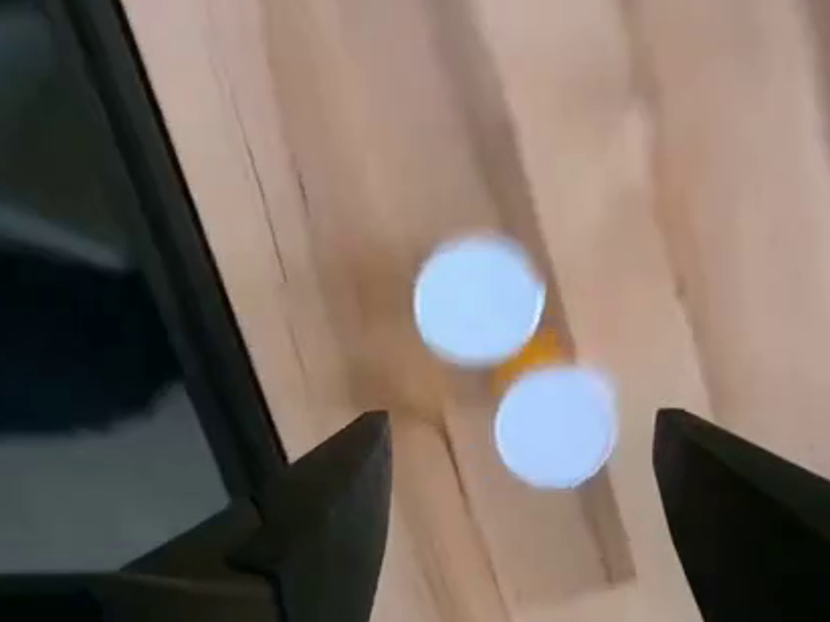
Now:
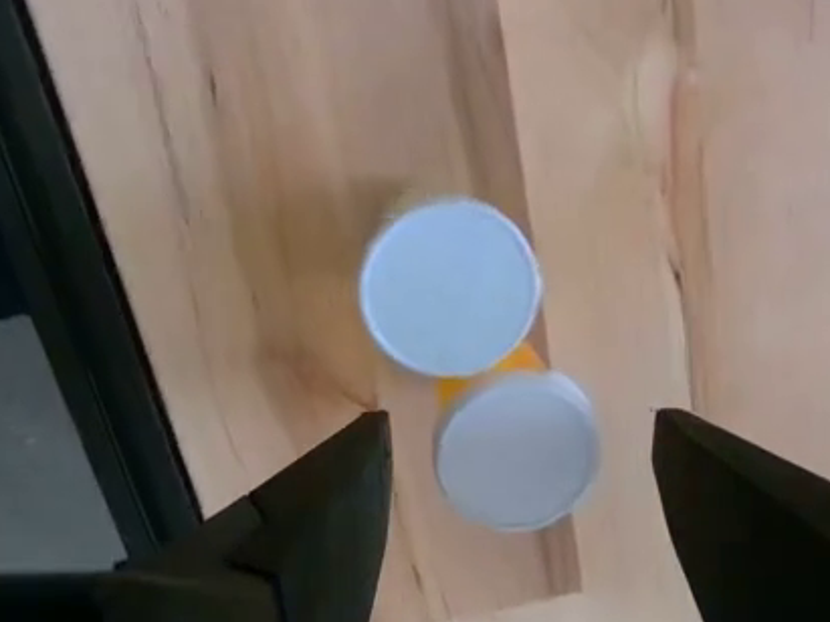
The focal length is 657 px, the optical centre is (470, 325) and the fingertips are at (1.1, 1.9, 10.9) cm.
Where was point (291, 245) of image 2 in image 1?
[367, 298]
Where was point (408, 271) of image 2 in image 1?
[447, 288]
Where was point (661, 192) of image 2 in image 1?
[656, 228]
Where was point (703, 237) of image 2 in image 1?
[698, 261]
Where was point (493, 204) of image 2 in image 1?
[511, 238]
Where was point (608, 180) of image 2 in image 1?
[610, 222]
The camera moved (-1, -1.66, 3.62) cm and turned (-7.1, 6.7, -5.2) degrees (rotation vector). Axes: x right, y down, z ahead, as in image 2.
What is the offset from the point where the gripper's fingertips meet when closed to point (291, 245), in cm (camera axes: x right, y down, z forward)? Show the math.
Match in image 1: (367, 298)
Lens distortion: small
With the camera's turn undone = (367, 298) rotated by (7.1, -6.7, 5.2) degrees = (291, 201)
Parallax in y = 201 - 245 = -44 px
Pixels from centre = 201 - 325 = -124 px
Depth = (focal length * move down - pixels from centre * move ahead) / parallax = (657 * (-1.66) - (-124) * 3.62) / (-44) = (-1090.62 - (-448.88)) / (-44) = -641.74 / (-44) = 14.6 cm
Right of the camera = (x - centre x) * depth / focal length = (291 - 470) * 14.6 / 657 = -4.0 cm
Down from the camera = (y - centre y) * depth / focal length = (245 - 325) * 14.6 / 657 = -1.8 cm
From the fingertips = (right, down, depth) - fingertips = (-4.0, -1.8, 14.6) - (1.1, 1.9, 10.9) = (-5.1, -3.7, 3.7) cm
Between the fingers? no
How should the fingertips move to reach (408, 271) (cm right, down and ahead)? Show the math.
Match in image 1: (447, 288)
Lens distortion: small
With the camera's turn undone = (447, 288) rotated by (7.1, -6.7, 5.2) degrees = (376, 199)
Parallax in y = 199 - 271 = -72 px
Pixels from centre = 199 - 325 = -126 px
Depth = (focal length * move down - pixels from centre * move ahead) / parallax = (657 * (-1.66) - (-126) * 3.62) / (-72) = (-1090.62 - (-456.12)) / (-72) = -634.5 / (-72) = 8.8 cm
Right of the camera = (x - centre x) * depth / focal length = (408 - 470) * 8.8 / 657 = -0.8 cm
Down from the camera = (y - centre y) * depth / focal length = (271 - 325) * 8.8 / 657 = -0.7 cm
From the fingertips = (right, down, depth) - fingertips = (-0.8, -0.7, 8.8) - (1.1, 1.9, 10.9) = (-1.9, -2.6, -2.1) cm
Between the fingers? no
